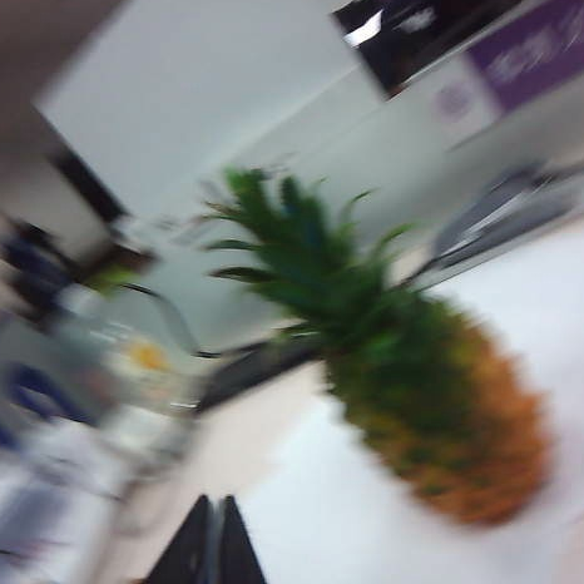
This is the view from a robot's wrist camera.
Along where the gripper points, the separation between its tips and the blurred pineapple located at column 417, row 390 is 14 centimetres.
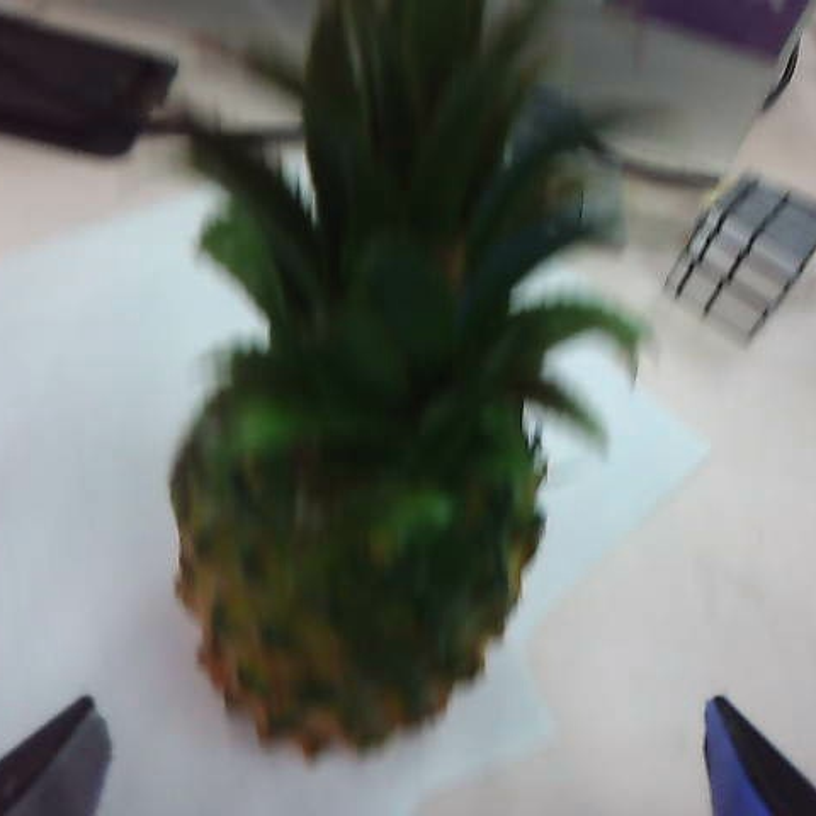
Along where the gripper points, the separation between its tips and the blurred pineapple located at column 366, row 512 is 6 centimetres.
